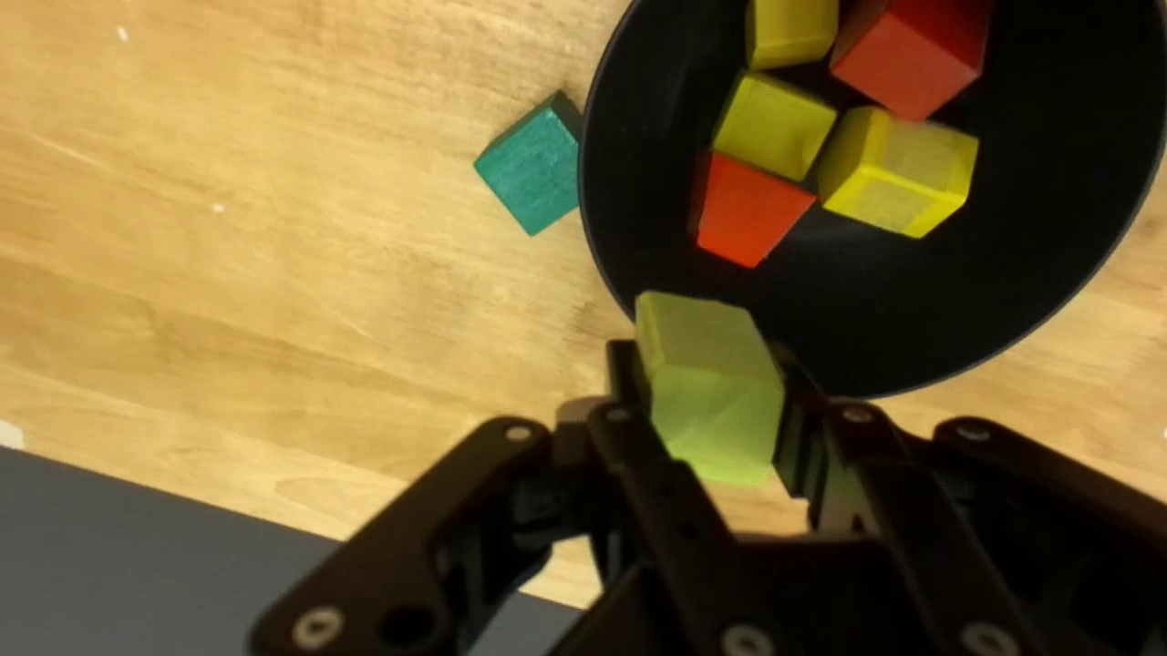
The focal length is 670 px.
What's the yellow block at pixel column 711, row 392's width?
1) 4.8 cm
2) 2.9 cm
2) 2.9 cm
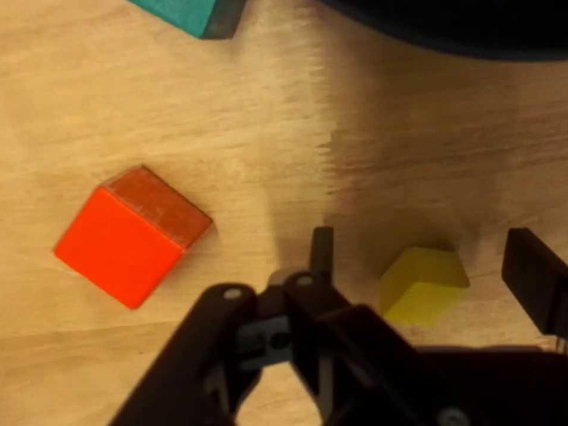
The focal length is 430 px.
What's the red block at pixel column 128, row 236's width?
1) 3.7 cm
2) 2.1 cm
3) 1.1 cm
1) 3.7 cm
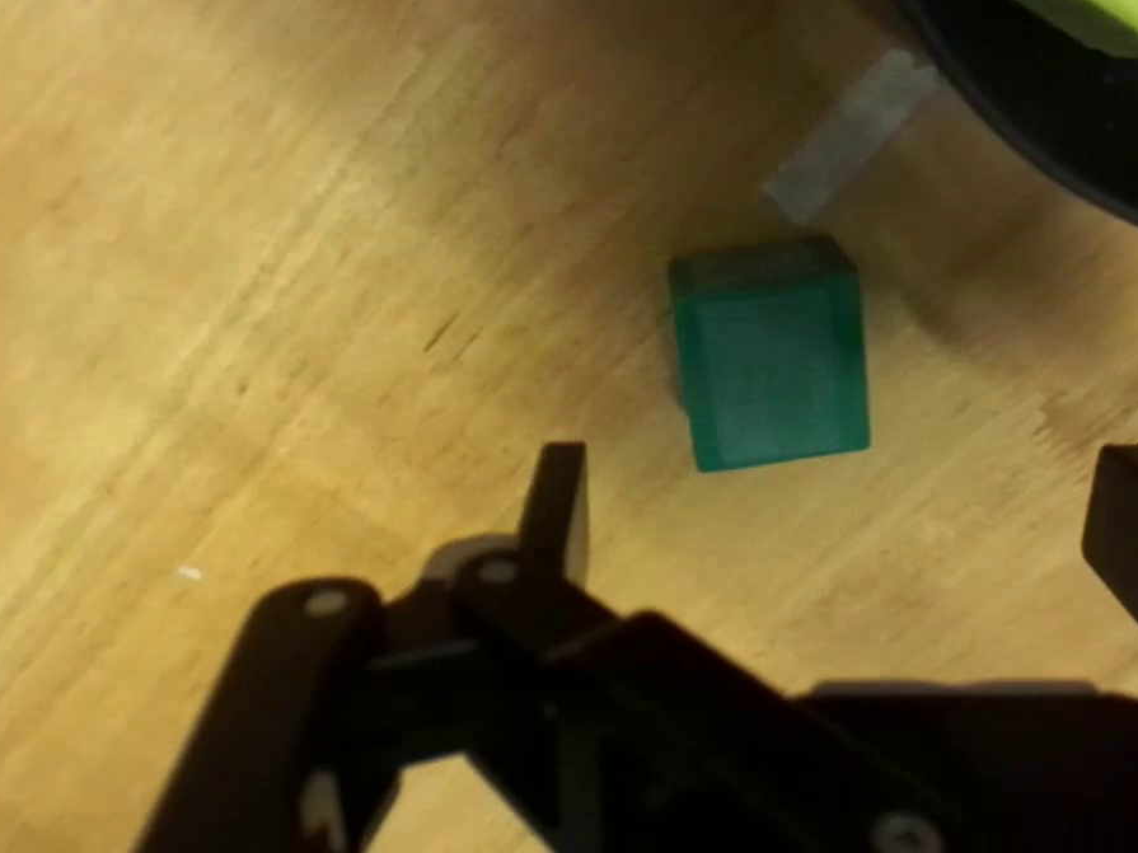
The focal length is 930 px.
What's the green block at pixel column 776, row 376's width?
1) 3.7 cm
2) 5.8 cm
1) 3.7 cm
